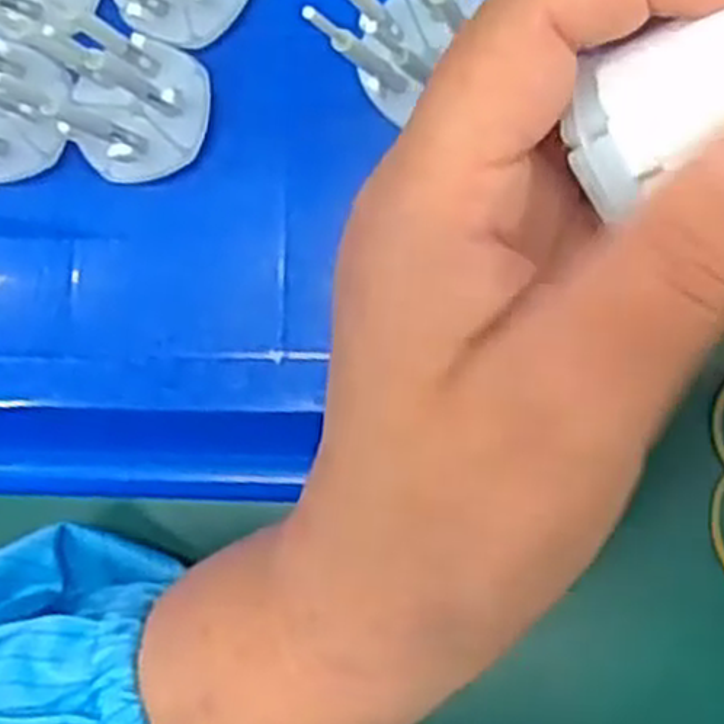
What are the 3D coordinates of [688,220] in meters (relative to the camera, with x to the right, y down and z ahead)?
(0.047, -0.020, 0.160)

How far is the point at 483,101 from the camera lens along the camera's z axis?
17.7 cm

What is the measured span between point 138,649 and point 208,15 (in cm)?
16.2

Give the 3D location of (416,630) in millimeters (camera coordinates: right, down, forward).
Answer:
(10, 45, 197)

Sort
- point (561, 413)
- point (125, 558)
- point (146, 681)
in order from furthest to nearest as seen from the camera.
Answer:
point (125, 558)
point (146, 681)
point (561, 413)

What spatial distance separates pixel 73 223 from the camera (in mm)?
328

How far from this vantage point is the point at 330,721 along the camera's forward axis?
8.57 inches

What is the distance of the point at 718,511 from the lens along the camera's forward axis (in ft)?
0.917

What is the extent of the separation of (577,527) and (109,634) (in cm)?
11.3

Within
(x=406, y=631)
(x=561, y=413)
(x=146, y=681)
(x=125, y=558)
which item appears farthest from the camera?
(x=125, y=558)

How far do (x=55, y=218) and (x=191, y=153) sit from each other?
0.050 m

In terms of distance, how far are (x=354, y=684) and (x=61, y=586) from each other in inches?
4.56

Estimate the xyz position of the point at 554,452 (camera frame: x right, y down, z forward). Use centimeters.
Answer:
(2.9, 1.4, 17.2)

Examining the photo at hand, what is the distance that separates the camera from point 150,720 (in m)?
0.232

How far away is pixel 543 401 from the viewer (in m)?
0.170

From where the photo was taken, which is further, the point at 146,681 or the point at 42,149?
the point at 42,149

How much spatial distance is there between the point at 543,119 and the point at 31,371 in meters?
0.203

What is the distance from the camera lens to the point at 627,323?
0.165m

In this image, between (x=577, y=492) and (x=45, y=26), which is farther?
(x=45, y=26)

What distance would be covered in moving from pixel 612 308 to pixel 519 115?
1.43 inches

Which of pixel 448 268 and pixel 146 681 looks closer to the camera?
pixel 448 268

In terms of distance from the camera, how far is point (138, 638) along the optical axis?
0.802ft

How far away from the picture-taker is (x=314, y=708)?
216 mm
